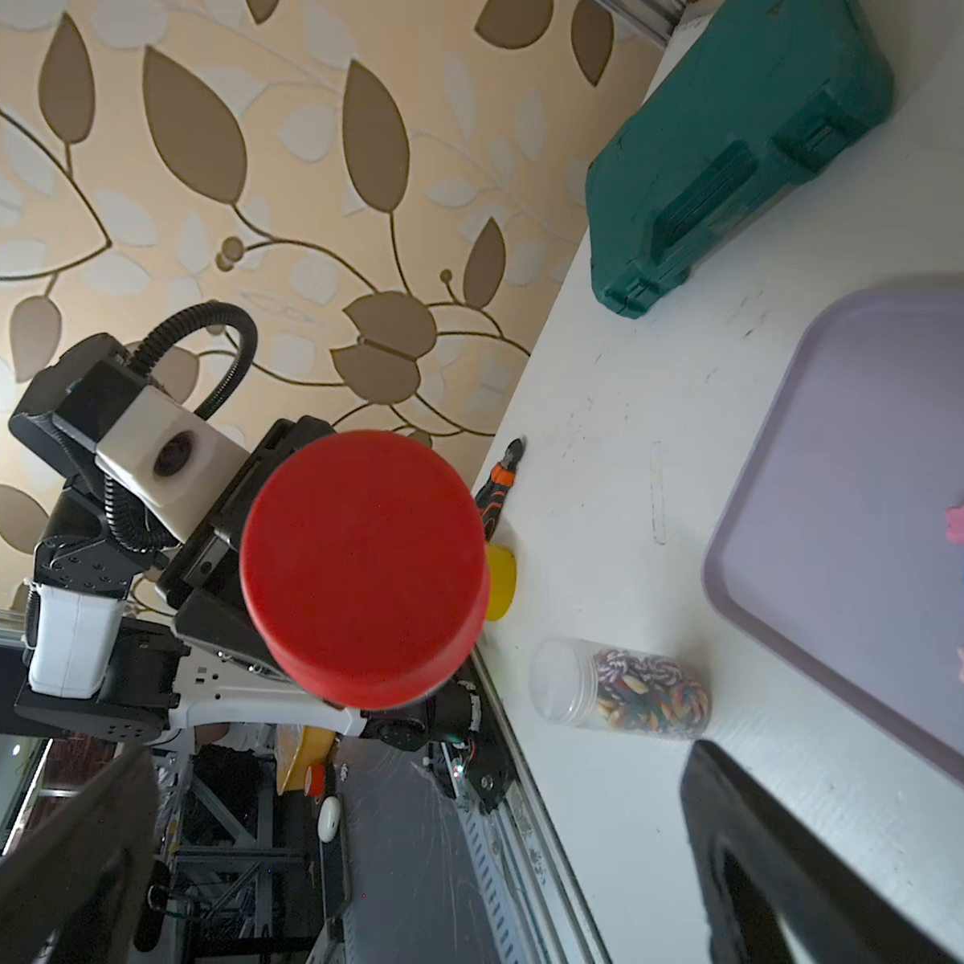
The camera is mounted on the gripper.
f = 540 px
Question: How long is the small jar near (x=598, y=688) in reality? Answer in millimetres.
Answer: around 124 millimeters

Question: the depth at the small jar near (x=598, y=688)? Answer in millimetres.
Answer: around 353 millimeters

